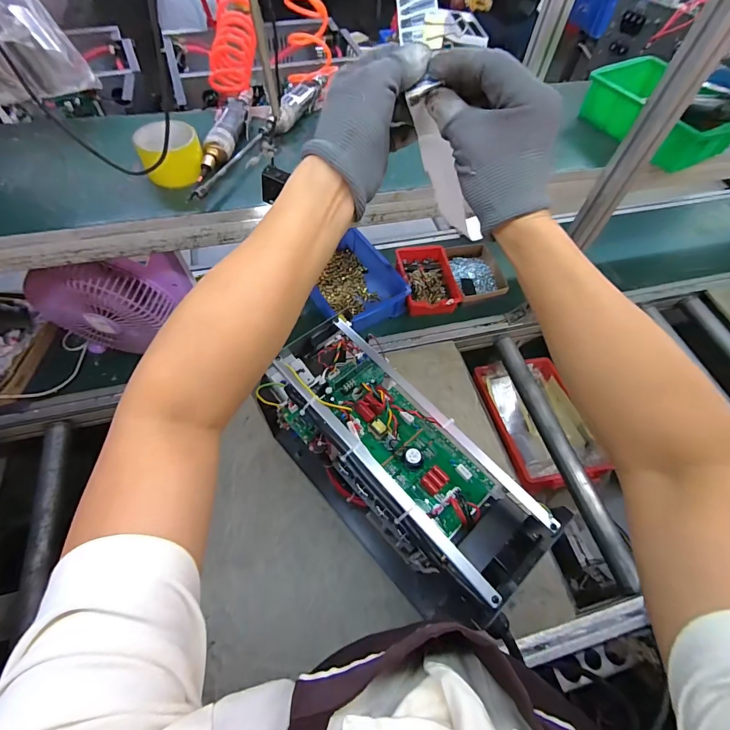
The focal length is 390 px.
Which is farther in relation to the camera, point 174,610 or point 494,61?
point 494,61

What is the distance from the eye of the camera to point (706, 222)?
4.354 ft

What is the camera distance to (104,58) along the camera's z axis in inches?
42.99

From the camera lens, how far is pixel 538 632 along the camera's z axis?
2.191 ft

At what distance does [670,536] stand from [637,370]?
0.102m

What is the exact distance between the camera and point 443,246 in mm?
1052

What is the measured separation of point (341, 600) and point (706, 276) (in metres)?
1.376

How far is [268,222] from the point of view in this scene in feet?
0.889

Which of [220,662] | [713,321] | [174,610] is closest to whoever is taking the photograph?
[174,610]

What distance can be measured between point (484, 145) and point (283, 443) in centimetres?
65.3

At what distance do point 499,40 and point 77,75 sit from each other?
2.213m

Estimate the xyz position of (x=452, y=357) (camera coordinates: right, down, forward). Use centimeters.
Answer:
(21.1, -1.8, 92.9)

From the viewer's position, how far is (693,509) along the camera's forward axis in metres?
0.229

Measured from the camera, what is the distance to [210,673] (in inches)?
23.40

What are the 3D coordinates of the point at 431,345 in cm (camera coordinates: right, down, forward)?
(16.4, -4.7, 95.5)

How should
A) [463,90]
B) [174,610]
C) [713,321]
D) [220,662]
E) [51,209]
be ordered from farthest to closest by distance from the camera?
1. [713,321]
2. [220,662]
3. [51,209]
4. [463,90]
5. [174,610]

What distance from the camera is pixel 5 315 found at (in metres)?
0.813

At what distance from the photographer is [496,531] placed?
1.646ft

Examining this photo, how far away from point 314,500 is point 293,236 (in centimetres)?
59.9

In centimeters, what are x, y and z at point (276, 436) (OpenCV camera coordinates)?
(-18.0, 14.5, 78.8)

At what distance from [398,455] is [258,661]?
0.415 metres

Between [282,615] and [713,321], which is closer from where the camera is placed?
[282,615]

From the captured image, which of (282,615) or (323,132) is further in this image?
(282,615)
